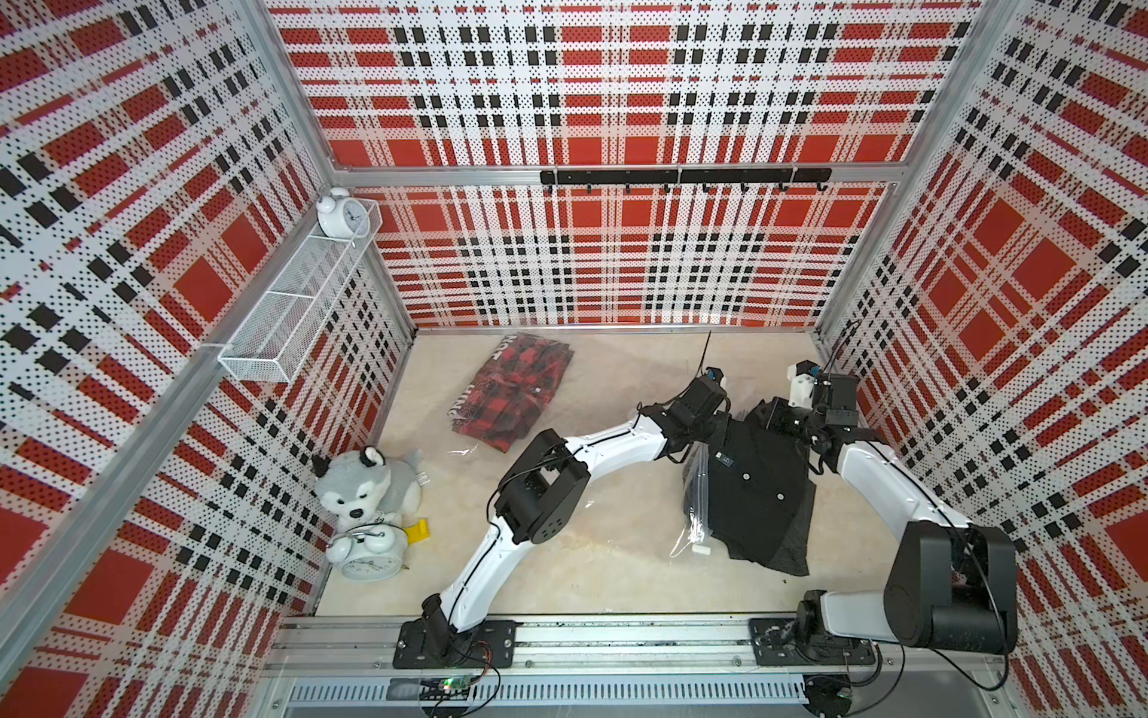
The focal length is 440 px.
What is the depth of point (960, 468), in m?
0.815
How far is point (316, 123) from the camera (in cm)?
84.1
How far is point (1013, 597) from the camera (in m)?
0.422
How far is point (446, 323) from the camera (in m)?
1.276
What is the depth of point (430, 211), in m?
0.993
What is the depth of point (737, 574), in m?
0.827
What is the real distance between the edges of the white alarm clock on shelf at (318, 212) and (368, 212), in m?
0.087
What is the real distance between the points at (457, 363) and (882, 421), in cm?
107.4
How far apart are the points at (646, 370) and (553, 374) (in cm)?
24.1
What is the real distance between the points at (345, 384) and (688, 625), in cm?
86.8
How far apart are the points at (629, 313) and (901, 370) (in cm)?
67.9
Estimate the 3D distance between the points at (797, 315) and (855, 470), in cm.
75.2
